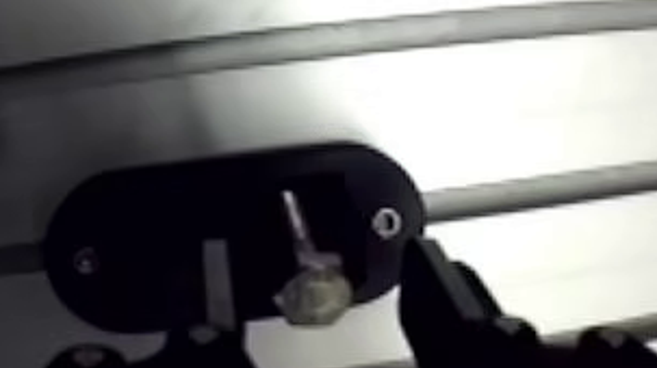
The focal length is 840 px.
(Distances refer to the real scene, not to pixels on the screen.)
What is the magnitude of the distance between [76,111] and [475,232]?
0.12m

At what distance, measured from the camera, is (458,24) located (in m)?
0.24

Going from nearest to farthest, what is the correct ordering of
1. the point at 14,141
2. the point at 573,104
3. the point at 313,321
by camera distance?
the point at 313,321 → the point at 14,141 → the point at 573,104

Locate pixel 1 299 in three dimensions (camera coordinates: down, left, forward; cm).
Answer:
(3.4, 9.3, 22.4)

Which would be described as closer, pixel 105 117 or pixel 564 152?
pixel 105 117

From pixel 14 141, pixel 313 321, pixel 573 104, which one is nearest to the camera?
pixel 313 321

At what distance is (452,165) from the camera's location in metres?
0.24

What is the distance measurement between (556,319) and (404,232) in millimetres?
63

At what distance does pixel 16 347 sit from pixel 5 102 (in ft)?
0.24

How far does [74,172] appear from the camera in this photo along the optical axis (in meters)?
0.22

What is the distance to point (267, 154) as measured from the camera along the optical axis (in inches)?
8.85

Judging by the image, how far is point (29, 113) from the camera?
0.710ft

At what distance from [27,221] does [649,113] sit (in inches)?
7.40

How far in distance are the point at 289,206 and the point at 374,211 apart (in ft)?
0.09

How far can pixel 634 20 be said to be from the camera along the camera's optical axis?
24.4 cm

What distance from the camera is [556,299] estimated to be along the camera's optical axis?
250mm

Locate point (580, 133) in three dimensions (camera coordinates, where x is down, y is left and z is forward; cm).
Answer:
(-1.5, -7.6, 24.1)

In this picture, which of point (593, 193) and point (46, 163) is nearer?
point (46, 163)

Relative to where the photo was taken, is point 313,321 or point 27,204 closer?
point 313,321

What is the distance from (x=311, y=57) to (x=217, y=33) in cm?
2.6

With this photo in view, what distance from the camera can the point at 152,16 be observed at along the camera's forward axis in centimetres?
21.7

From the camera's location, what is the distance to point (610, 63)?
0.24 m

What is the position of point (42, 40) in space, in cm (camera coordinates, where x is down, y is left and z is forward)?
(-3.9, 7.6, 21.3)
